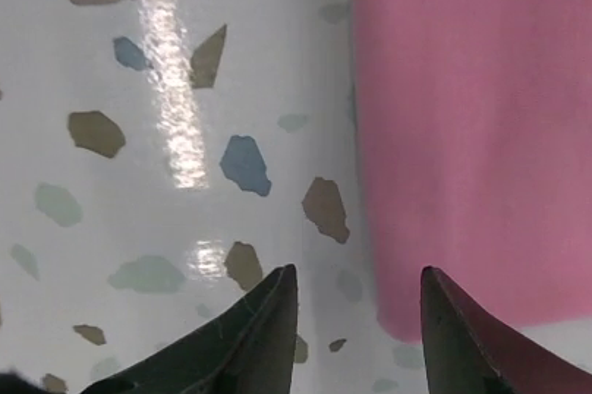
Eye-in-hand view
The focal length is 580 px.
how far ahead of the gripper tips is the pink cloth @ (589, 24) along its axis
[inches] 1.9
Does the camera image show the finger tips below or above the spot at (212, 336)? above
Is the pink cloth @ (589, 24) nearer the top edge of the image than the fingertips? yes
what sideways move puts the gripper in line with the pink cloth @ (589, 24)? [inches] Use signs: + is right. +2.3
